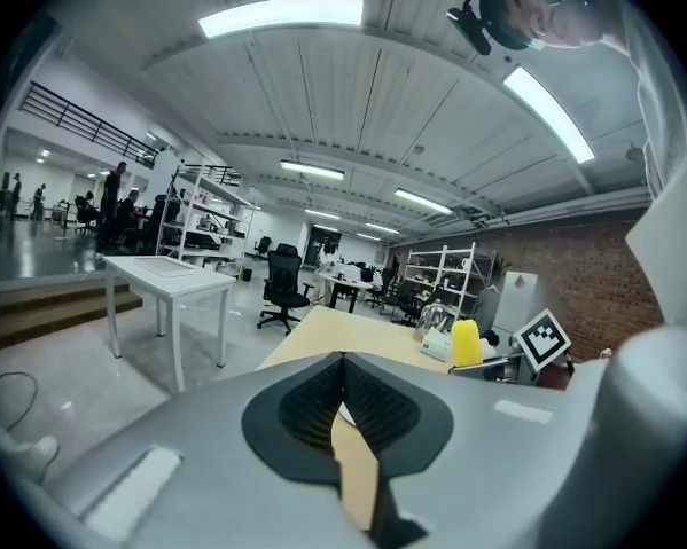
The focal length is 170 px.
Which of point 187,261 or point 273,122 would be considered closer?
point 273,122

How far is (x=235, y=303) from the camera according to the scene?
2554 millimetres

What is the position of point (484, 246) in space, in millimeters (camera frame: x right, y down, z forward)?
(3062, -577, 3129)

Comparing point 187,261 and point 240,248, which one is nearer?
point 187,261

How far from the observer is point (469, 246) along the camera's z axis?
3570 millimetres

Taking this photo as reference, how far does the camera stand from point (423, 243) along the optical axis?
5436 mm

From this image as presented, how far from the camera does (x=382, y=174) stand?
3.008 metres

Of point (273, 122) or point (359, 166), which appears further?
point (359, 166)

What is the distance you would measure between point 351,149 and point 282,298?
2536mm

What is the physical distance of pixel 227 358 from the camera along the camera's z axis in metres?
1.304

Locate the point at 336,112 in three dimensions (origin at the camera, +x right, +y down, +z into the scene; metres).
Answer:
(-0.077, -2.041, 1.681)

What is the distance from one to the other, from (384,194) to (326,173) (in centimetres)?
171.9

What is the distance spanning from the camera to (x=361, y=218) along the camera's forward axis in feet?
16.568

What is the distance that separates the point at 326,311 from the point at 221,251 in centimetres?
353.5

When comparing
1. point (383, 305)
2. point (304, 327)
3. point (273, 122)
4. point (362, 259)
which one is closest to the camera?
point (304, 327)

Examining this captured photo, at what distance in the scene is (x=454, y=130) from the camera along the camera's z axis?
144.5cm

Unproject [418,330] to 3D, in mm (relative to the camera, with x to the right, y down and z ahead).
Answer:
(407, 309, 883)

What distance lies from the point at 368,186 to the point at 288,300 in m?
3.111

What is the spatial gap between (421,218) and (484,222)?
1.747 metres

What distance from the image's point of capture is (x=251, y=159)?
10.585 ft

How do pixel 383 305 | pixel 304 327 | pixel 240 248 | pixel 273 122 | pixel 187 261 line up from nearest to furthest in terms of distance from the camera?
pixel 304 327, pixel 273 122, pixel 187 261, pixel 240 248, pixel 383 305

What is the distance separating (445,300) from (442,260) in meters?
1.010

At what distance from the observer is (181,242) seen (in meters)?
1.923
